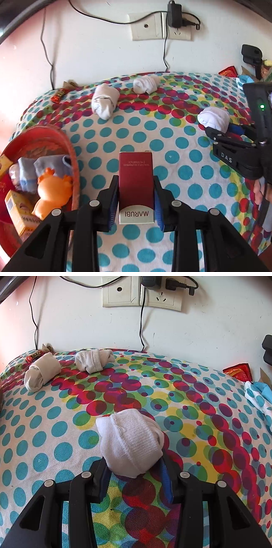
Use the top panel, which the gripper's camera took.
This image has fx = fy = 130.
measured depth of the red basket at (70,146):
18.5 cm
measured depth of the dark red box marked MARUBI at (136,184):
9.4 cm
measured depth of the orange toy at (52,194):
12.9 cm
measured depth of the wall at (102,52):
29.7 cm
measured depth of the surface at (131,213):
8.4 cm
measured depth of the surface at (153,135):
22.6 cm
